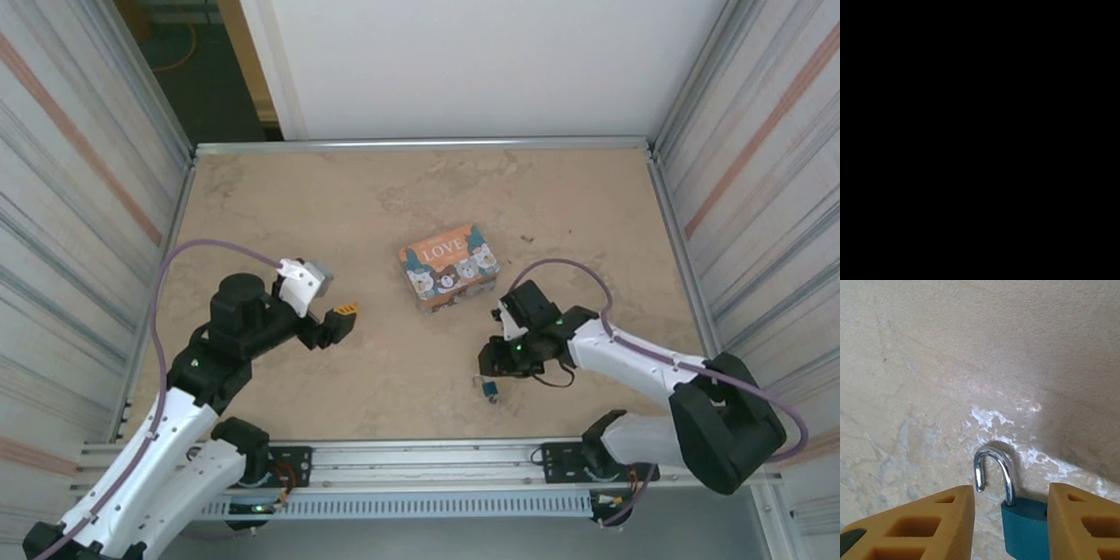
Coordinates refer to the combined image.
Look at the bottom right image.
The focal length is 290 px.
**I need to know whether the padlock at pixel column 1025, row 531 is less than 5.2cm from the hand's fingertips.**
yes

